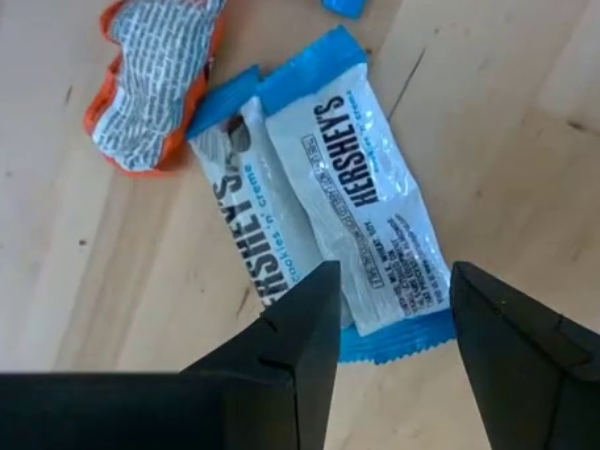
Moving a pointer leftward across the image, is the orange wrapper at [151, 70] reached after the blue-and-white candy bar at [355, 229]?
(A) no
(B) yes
B

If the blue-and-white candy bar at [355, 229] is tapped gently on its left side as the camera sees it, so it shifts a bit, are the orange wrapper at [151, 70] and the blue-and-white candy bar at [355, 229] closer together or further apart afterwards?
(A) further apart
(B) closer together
A

